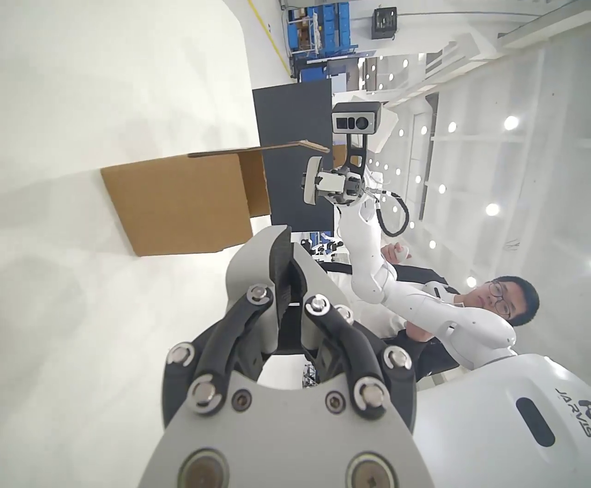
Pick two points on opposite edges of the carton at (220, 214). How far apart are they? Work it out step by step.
True size ≈ 7.6 cm
Edge pixels: (213, 153), (224, 248)
Size in pixels = √((224 − 213)² + (248 − 153)²) = 96 px
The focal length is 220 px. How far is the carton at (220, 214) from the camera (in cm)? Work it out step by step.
Depth = focal length × true size ÷ size in pixels = 220 × 7.6 ÷ 96 = 17.4 cm
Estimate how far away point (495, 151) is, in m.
5.289
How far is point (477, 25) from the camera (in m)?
5.027
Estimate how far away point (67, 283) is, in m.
0.146
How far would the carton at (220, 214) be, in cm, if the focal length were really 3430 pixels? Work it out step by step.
Depth = focal length × true size ÷ size in pixels = 3430 × 7.6 ÷ 96 = 271.5 cm
